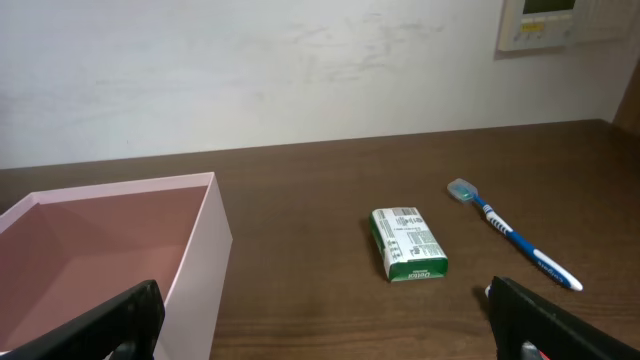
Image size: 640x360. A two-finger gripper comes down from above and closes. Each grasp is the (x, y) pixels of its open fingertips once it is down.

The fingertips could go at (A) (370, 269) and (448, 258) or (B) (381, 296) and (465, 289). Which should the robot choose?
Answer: A

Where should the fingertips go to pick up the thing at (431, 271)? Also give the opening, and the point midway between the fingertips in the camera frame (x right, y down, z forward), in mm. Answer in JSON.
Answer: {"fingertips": [[364, 262], [450, 254]], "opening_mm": 88, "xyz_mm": [92, 81, 330]}

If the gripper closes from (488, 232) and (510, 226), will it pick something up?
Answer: Yes

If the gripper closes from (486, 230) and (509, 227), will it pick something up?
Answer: Yes

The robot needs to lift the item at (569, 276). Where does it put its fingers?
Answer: [[471, 218], [511, 222]]

